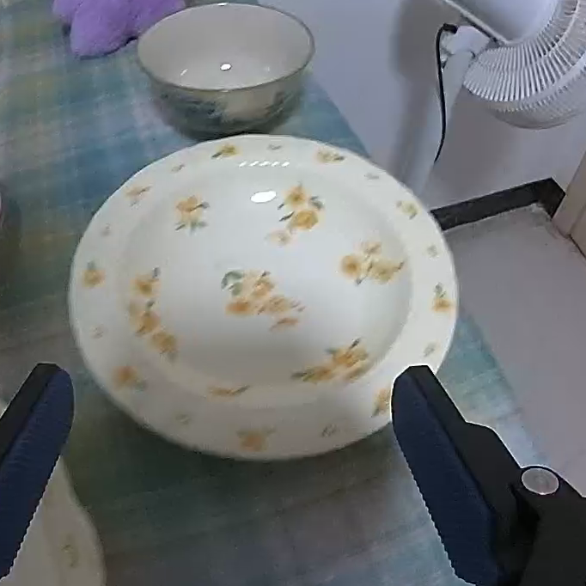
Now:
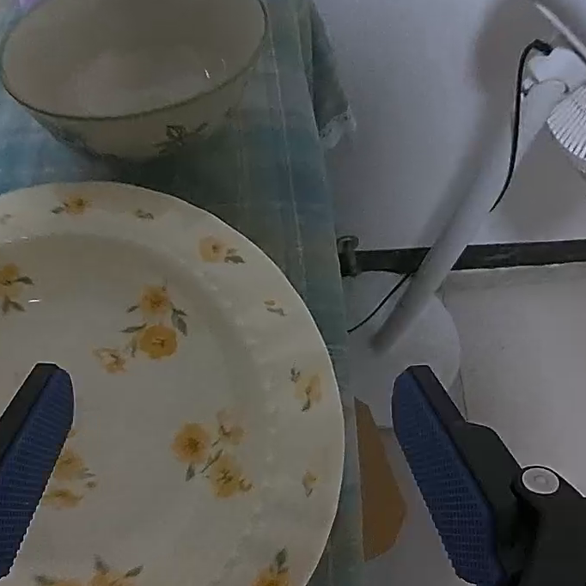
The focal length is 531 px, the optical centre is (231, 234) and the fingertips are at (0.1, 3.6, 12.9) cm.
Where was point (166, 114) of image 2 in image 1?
[276, 85]
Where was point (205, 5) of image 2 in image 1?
[267, 23]
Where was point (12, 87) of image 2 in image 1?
[165, 80]
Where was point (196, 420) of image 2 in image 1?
[349, 252]
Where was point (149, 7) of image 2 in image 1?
[232, 26]
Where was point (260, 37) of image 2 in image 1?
[308, 39]
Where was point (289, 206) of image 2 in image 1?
[348, 140]
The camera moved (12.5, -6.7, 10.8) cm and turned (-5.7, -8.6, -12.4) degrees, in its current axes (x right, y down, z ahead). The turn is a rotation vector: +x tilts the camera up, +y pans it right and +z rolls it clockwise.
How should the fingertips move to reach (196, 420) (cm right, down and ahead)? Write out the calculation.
Match in image 1: (349, 252)
Lens distortion: small
Corrected for the turn = (349, 252) rotated by (5.7, 8.6, 12.4) degrees = (434, 234)
Parallax in x = 434 - 196 = 238 px
Pixels from centre = 434 - 231 = 203 px
Depth = (focal length · move right - pixels from centre · move ahead) / parallax = (531 · 12.5 - 203 · 10.8) / 238 = (6637.5 - 2192.4) / 238 = 4445.1 / 238 = 18.7 cm
Right of the camera ≈ -1.3 cm
Down from the camera ≈ 6.9 cm
Offset = (right, down, depth) - fingertips = (-1.3, 6.9, 18.7) - (0.1, 3.6, 12.9) = (-1.4, 3.3, 5.8) cm
Would closing now pinch that exact spot? no
